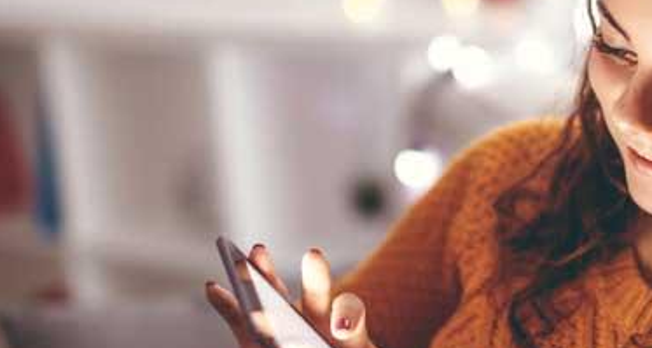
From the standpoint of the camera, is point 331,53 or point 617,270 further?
point 331,53

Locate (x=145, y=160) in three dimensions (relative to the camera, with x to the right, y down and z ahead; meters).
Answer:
(-0.37, -0.03, 2.63)

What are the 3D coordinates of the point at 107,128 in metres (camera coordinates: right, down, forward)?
(-0.45, -0.09, 2.61)

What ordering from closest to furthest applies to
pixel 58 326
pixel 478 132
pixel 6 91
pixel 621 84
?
pixel 621 84
pixel 58 326
pixel 478 132
pixel 6 91

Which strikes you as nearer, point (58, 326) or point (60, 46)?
point (58, 326)

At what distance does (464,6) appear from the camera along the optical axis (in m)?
2.51

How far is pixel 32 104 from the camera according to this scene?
9.10 feet

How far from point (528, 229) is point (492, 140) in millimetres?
116

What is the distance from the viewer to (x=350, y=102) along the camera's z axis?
8.30 feet

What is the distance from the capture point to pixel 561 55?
251 cm

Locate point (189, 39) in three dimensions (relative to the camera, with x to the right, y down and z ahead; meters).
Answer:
(-0.25, -0.25, 2.38)

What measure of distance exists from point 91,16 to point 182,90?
0.23 metres

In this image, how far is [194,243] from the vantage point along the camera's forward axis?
2.53 meters

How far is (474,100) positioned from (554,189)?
4.06 feet

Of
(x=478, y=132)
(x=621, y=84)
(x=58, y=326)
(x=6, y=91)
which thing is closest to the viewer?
(x=621, y=84)

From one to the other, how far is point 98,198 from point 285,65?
0.49 metres

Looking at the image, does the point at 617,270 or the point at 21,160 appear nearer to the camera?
the point at 617,270

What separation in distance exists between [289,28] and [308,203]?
0.43 m

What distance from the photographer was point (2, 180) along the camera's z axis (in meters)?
2.82

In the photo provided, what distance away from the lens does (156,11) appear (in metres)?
2.54

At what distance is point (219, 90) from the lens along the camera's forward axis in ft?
7.95

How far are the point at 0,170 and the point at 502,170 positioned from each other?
188 centimetres

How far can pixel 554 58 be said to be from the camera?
8.10 ft
